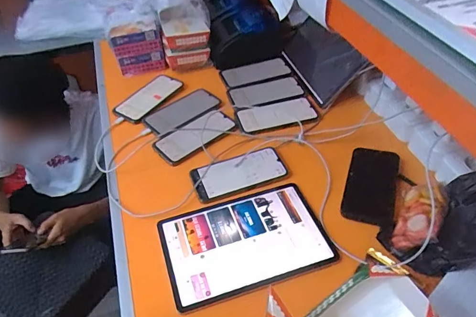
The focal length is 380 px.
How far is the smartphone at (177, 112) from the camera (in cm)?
85.3
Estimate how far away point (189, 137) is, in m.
0.79
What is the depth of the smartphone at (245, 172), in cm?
70.9
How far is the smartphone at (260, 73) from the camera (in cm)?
93.9
